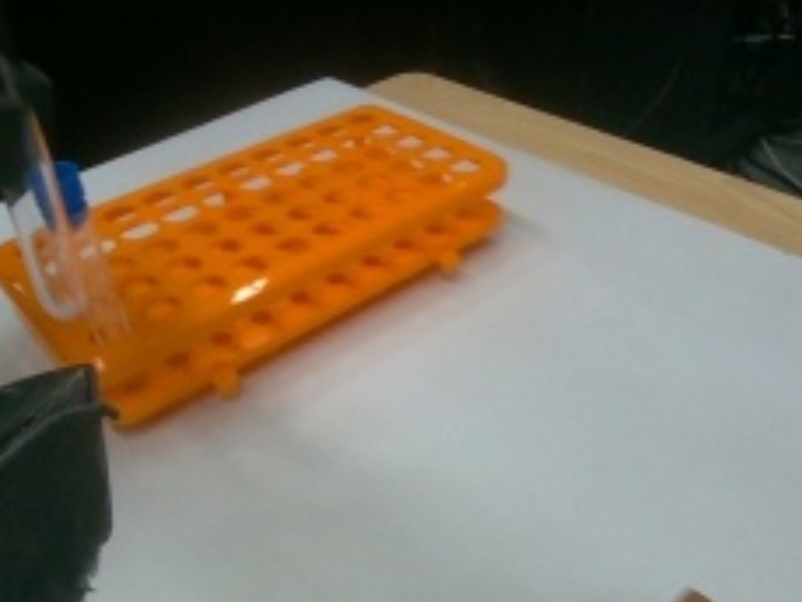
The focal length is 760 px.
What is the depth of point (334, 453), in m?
0.318
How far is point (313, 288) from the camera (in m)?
0.366
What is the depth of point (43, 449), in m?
0.072
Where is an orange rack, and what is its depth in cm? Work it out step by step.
Pixel: (253, 246)
Edges: (48, 344), (503, 171)
Apparent size = √((503 − 48)² + (344 − 171)²) = 487 px
True size ≈ 23.5 cm
Depth = focal length × true size ÷ apparent size = 760 × 23.5 ÷ 487 = 36.7 cm
